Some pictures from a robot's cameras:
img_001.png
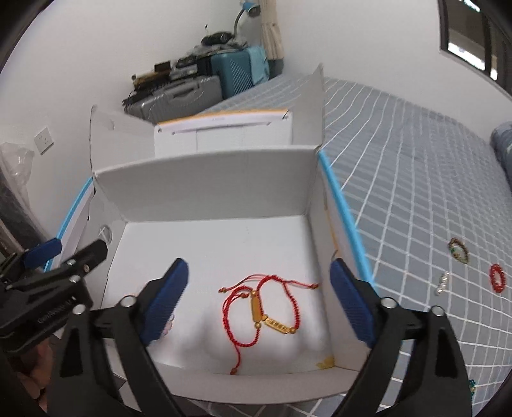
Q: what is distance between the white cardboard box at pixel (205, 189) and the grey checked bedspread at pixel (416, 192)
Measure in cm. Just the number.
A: 43.3
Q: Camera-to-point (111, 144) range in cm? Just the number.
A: 26.3
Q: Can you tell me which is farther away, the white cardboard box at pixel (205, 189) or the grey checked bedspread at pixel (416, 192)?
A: grey checked bedspread
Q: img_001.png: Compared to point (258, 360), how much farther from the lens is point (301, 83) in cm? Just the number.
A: 72.8
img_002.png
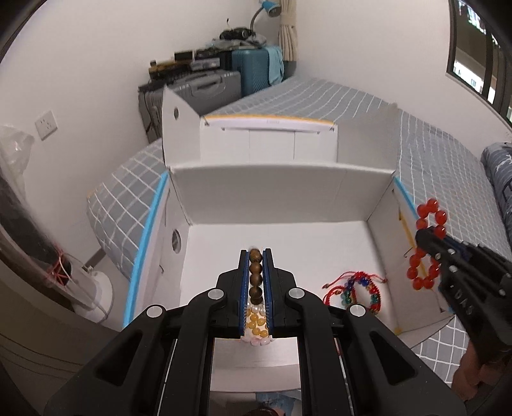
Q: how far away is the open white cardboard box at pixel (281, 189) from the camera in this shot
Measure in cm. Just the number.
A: 26.9
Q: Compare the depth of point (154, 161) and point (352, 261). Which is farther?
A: point (154, 161)
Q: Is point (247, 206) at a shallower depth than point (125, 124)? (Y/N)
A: Y.
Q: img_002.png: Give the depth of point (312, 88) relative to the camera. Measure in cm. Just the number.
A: 91.2
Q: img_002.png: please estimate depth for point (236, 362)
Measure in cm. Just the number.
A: 19.2
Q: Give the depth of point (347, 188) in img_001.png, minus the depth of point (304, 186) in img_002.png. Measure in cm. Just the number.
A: 8.6
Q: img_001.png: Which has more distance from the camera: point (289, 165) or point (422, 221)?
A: point (422, 221)
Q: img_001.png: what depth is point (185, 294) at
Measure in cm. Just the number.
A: 22.6
